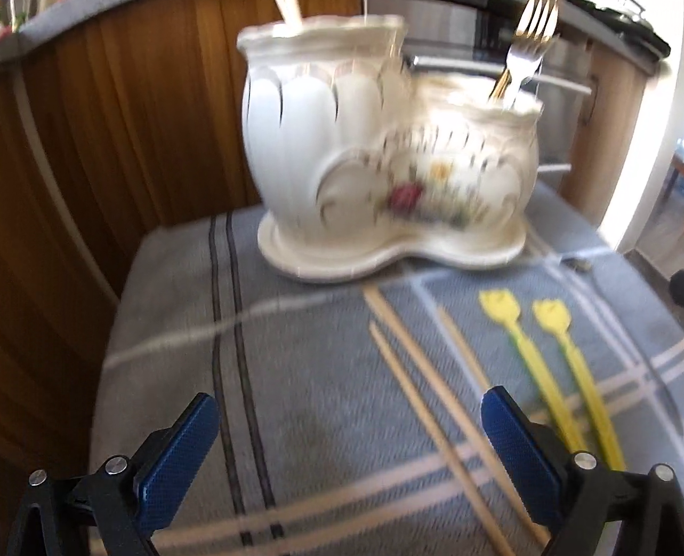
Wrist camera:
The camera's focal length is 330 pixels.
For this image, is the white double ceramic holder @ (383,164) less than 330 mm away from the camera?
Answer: yes
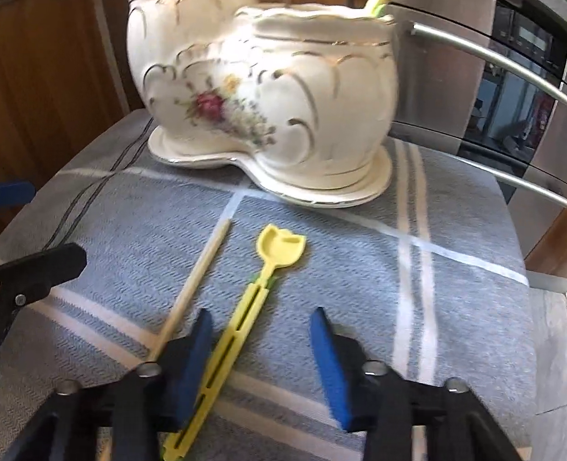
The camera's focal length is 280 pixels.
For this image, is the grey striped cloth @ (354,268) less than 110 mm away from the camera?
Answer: no
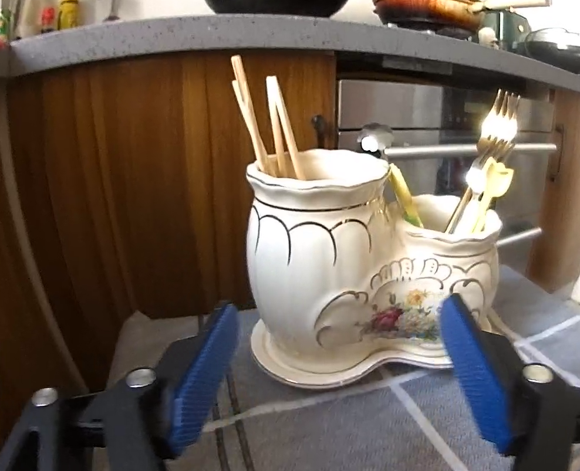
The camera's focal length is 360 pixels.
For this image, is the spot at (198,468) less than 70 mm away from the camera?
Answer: no
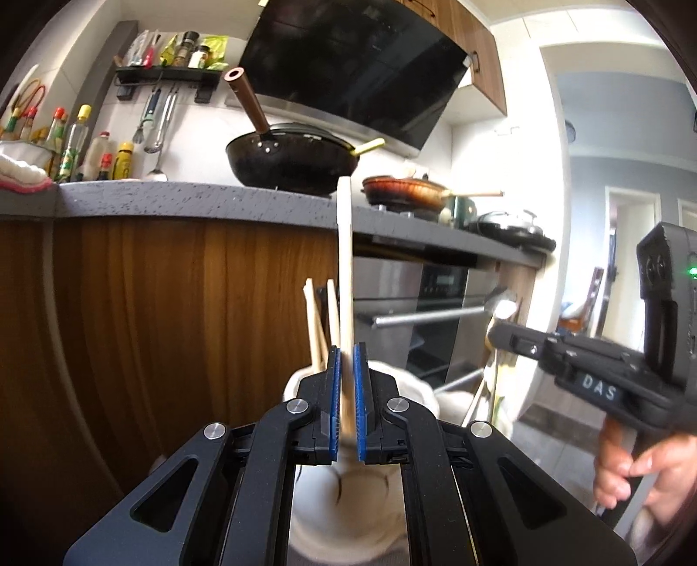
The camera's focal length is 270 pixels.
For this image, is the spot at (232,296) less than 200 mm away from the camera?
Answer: no
